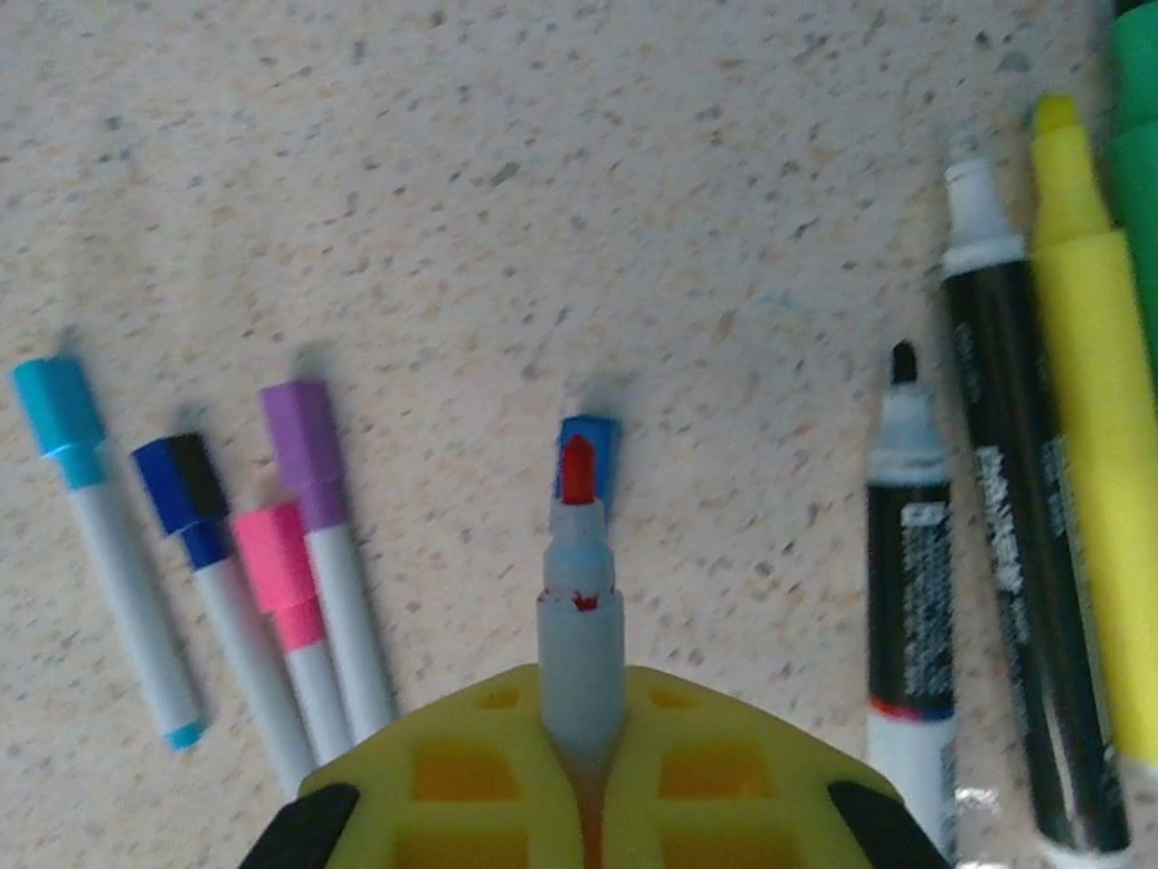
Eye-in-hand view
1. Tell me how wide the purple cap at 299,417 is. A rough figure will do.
About 14 mm
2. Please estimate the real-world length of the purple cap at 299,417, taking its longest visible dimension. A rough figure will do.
About 34 mm
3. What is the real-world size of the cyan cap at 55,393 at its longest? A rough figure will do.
About 34 mm
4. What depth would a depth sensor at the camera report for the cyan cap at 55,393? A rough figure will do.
About 180 mm
